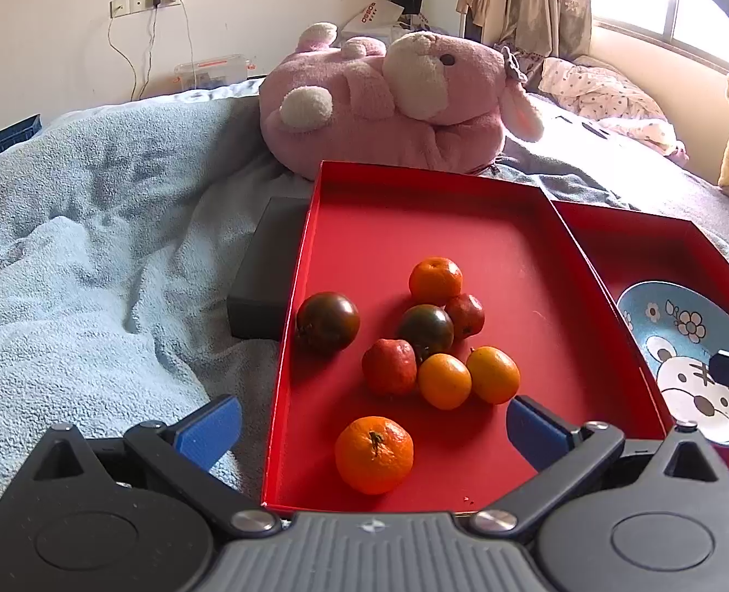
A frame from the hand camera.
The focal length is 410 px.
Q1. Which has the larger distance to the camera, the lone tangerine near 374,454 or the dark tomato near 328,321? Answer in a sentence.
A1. Comparing the lone tangerine near 374,454 with the dark tomato near 328,321, the object at greater depth is the dark tomato.

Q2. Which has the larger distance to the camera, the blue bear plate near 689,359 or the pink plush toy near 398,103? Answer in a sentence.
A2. Comparing the blue bear plate near 689,359 with the pink plush toy near 398,103, the object at greater depth is the pink plush toy.

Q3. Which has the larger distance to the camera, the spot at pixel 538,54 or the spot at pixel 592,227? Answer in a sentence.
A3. Comparing the spot at pixel 538,54 with the spot at pixel 592,227, the object at greater depth is the spot at pixel 538,54.

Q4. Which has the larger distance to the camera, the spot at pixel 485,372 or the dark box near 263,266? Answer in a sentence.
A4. Comparing the spot at pixel 485,372 with the dark box near 263,266, the object at greater depth is the dark box near 263,266.

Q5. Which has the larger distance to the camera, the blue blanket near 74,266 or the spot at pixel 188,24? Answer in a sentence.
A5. Comparing the blue blanket near 74,266 with the spot at pixel 188,24, the object at greater depth is the spot at pixel 188,24.

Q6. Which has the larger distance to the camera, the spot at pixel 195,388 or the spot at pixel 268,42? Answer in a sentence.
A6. Comparing the spot at pixel 195,388 with the spot at pixel 268,42, the object at greater depth is the spot at pixel 268,42.

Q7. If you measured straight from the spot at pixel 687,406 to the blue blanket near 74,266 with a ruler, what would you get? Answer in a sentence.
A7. A string stretched from the spot at pixel 687,406 to the blue blanket near 74,266 would measure 22.6 inches.

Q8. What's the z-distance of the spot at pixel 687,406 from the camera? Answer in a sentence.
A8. Measured from the camera, the spot at pixel 687,406 is 10.5 inches away.

